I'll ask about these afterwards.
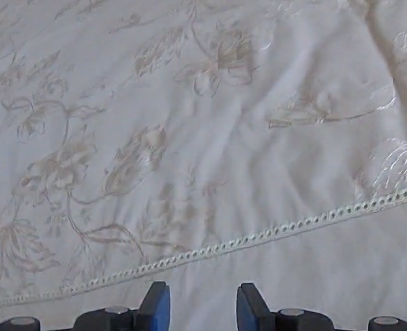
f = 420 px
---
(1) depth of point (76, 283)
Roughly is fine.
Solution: Approximately 286 millimetres
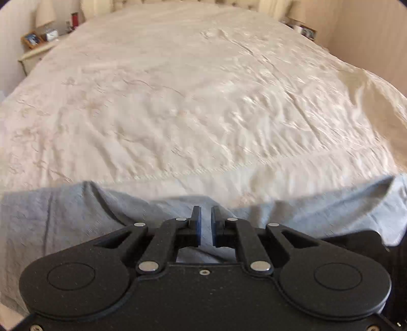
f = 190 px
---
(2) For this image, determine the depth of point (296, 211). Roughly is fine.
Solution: Approximately 226 millimetres
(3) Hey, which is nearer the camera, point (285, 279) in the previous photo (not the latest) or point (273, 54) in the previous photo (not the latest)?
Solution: Point (285, 279) in the previous photo (not the latest)
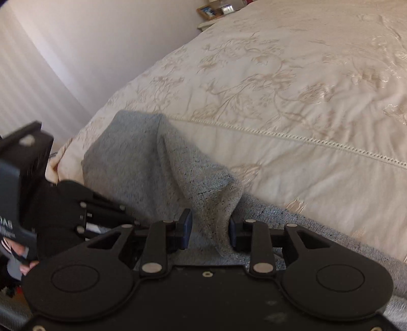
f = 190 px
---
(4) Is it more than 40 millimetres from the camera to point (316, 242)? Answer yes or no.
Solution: Yes
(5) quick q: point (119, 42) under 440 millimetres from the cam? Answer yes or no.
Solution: No
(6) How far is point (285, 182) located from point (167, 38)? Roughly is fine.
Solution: Approximately 1696 millimetres
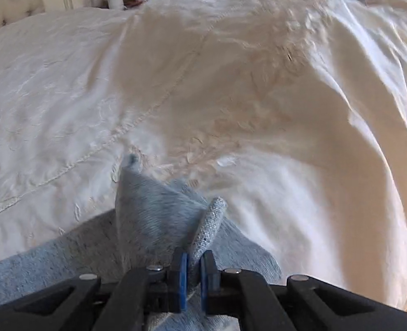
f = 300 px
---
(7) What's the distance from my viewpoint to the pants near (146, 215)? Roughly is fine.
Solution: Approximately 173 millimetres
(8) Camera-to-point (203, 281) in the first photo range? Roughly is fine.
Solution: Approximately 244 millimetres
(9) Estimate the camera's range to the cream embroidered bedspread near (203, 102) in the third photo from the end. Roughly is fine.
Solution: Approximately 361 millimetres
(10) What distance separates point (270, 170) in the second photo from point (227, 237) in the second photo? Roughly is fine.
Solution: Approximately 210 millimetres
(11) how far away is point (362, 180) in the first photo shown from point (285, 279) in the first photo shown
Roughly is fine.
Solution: Approximately 73 millimetres
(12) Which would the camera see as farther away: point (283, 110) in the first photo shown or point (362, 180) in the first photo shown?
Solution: Point (283, 110) in the first photo shown
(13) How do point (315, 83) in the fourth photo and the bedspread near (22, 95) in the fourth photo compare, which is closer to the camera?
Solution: Point (315, 83) in the fourth photo
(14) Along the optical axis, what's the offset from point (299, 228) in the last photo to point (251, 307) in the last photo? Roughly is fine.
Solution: Approximately -158 millimetres
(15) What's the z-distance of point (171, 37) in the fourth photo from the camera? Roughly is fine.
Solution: Approximately 464 millimetres
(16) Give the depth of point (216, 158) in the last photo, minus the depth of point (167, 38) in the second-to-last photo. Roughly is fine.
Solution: -1071 millimetres
